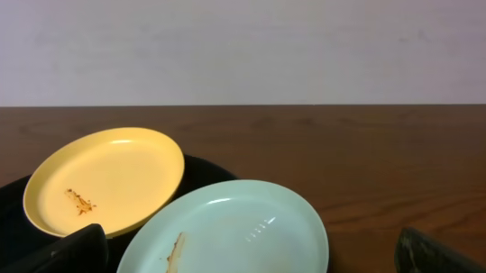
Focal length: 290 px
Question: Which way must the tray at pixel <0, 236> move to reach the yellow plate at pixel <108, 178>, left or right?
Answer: right

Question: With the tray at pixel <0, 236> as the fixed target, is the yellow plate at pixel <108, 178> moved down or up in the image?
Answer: down

